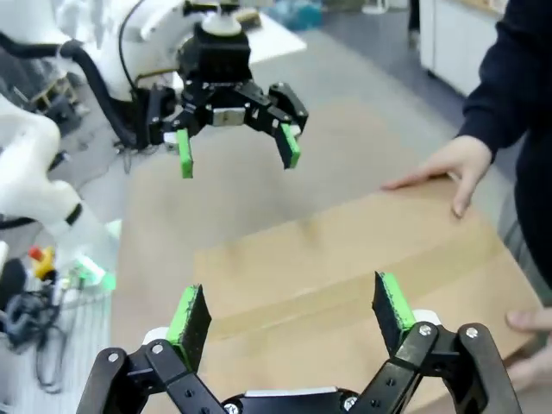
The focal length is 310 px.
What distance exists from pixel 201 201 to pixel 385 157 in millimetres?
362

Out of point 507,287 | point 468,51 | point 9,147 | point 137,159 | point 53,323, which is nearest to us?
point 507,287

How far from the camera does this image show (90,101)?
3.50m

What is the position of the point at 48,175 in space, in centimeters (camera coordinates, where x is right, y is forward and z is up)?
(-221.6, 248.1, 36.8)

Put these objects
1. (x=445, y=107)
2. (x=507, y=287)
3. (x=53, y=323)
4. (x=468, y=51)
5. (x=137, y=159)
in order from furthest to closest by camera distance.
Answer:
1. (x=137, y=159)
2. (x=445, y=107)
3. (x=468, y=51)
4. (x=53, y=323)
5. (x=507, y=287)

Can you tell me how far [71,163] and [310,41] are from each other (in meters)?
2.75

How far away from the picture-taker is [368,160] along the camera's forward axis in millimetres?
575

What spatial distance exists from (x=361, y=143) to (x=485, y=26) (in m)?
1.55

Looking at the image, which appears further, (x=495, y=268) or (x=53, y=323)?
(x=53, y=323)

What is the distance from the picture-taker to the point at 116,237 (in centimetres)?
72.1

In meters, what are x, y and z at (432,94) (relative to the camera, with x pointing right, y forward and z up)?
(1.140, 1.989, 0.868)

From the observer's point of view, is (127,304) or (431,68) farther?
(431,68)

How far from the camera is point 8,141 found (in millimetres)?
428

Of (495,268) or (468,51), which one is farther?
(468,51)

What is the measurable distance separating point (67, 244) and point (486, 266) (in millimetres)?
764

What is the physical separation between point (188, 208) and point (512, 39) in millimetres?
607

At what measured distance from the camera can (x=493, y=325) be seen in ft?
0.77

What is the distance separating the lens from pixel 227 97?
28.1 centimetres

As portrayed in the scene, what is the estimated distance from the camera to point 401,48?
2.58 metres

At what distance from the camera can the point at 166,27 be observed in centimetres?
27.0

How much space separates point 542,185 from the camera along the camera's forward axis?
325 millimetres

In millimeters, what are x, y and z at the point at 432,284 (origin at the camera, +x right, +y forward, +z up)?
(156, 282, -71)

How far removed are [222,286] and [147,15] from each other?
0.30m
